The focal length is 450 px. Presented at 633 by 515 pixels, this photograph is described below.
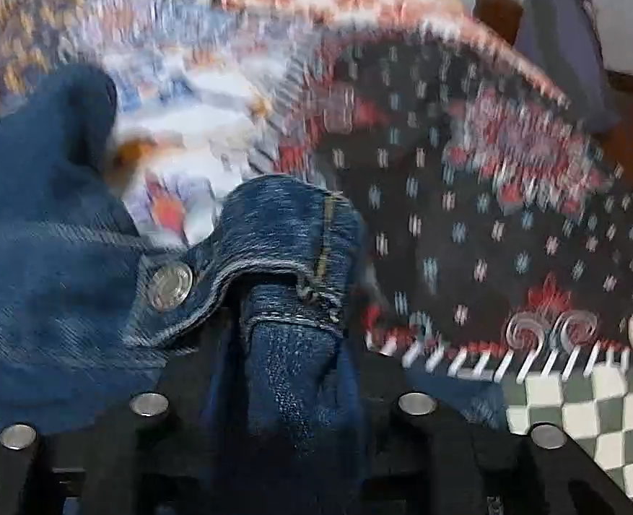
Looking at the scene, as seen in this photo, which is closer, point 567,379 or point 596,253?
point 567,379

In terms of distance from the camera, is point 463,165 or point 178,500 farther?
point 463,165

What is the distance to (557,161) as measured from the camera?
22.2 centimetres

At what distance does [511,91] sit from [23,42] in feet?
1.27

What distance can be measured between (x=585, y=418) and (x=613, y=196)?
0.13 metres

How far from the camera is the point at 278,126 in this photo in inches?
8.16

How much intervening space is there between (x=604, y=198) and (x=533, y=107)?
81 mm

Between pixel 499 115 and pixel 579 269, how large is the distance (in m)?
0.11

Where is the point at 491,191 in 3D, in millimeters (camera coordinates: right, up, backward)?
(88, 31, -208)

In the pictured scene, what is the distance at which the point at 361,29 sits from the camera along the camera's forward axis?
0.30 metres

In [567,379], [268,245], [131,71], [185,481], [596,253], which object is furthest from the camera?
[131,71]

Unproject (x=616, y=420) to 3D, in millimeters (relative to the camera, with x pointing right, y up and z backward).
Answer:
(123, -70, -143)

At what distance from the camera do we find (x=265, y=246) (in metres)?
0.12

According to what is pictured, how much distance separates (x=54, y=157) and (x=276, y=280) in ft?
0.28

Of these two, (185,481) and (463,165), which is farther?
(463,165)

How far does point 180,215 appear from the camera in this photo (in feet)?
0.56

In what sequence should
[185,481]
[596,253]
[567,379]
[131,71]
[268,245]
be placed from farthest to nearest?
1. [131,71]
2. [596,253]
3. [567,379]
4. [268,245]
5. [185,481]

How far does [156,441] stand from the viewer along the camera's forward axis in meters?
0.07

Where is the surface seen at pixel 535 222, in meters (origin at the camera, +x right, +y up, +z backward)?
(0.107, 0.014, -0.197)

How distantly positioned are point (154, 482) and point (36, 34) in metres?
0.38

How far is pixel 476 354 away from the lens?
16.9 cm

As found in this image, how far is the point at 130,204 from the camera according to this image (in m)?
0.17

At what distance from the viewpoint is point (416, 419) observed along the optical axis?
0.08 metres
